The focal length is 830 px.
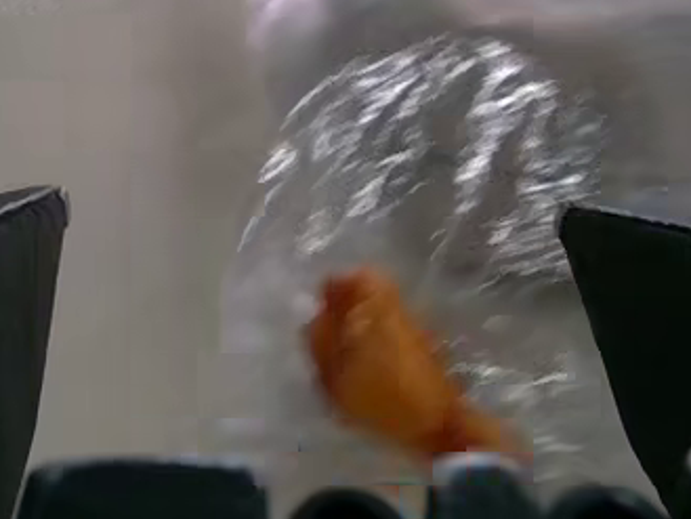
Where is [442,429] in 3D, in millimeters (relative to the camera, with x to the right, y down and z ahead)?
(24, 43, 222)

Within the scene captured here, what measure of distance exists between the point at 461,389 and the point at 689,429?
0.15m

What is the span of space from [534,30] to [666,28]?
4.1 centimetres

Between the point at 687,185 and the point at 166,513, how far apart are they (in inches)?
8.86

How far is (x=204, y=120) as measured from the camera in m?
0.31

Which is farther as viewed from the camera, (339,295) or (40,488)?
(339,295)

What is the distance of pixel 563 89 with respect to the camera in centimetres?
26.4

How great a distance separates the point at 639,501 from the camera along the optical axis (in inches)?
2.24

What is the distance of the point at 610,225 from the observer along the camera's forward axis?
0.09 meters

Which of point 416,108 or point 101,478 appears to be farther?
point 416,108

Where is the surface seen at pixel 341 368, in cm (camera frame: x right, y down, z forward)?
(-0.2, 2.9, 23.2)

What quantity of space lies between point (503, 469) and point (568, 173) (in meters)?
0.21

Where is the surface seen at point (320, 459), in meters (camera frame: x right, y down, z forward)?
(-0.007, 0.052, 0.224)

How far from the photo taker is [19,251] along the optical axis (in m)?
0.08

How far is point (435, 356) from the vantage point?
236mm

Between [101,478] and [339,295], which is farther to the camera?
[339,295]

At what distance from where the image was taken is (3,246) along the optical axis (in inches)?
2.96

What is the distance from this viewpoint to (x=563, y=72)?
10.53 inches

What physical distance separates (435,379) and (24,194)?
0.16m

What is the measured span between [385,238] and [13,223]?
187 mm

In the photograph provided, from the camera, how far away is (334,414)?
231mm
